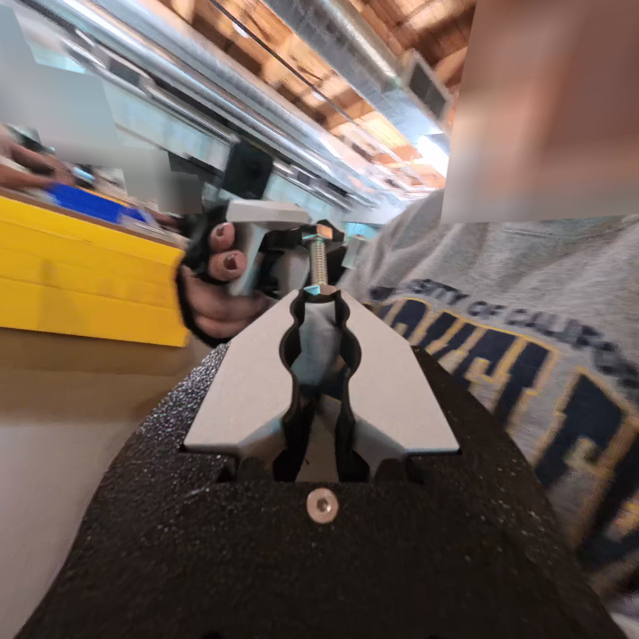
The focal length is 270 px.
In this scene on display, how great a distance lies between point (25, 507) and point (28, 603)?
0.047m

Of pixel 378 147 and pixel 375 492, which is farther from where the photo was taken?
pixel 378 147

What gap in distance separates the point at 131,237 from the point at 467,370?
1.666 ft

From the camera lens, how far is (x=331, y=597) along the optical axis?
0.040 meters

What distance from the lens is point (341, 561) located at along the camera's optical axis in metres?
0.043

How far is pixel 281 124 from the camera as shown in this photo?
436.5cm

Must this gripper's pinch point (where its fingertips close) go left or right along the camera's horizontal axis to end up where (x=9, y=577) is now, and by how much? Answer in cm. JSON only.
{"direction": "left", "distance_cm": 12.6}

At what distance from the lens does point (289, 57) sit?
11.657 ft

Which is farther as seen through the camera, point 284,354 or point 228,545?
point 284,354

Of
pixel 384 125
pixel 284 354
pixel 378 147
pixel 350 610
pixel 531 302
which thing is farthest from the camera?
pixel 378 147

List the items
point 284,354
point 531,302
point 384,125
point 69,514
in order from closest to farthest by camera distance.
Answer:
1. point 284,354
2. point 69,514
3. point 531,302
4. point 384,125

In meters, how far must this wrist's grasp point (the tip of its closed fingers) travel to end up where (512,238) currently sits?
0.244

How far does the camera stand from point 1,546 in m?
0.116

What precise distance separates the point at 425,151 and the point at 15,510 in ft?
13.217

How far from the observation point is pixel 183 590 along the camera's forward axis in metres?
0.040

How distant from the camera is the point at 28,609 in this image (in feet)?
0.337

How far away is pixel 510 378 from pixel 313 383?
21.9 centimetres

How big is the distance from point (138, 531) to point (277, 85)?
5.571 m

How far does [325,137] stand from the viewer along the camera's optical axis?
4423 mm

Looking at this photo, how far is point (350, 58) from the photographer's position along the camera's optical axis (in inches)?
93.32

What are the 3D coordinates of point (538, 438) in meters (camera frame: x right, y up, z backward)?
(0.154, -0.084, -0.188)

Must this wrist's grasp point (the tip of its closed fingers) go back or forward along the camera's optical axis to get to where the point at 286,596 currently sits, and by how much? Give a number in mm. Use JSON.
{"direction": "back", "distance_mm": 112}

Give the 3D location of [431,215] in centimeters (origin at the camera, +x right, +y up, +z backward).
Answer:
(14.5, 13.5, -34.9)

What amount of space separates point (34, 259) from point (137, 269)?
0.254ft

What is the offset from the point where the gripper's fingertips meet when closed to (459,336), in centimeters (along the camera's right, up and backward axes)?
(13.4, -3.1, -10.6)

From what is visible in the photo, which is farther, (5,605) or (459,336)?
(459,336)

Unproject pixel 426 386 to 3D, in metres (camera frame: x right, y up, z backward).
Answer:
(0.032, -0.020, -0.079)
